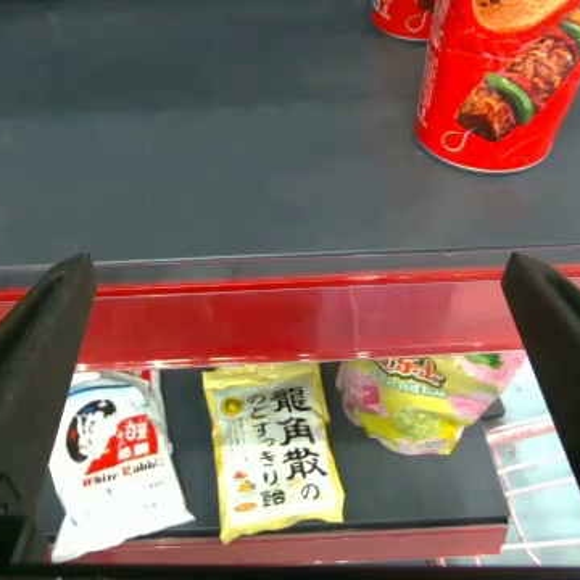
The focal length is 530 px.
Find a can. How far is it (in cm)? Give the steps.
Location: (513, 47)
Edge pixels: (426, 64), (575, 90)
Size in pixels = √((575 − 426)² + (90 − 64)²) = 151 px
Real size ≈ 6.3 cm
Distance = focal length × real size ÷ size in pixels = 530 × 6.3 ÷ 151 = 22.1 cm
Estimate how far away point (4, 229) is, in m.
0.231
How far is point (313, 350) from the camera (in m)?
0.228
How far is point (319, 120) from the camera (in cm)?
27.5
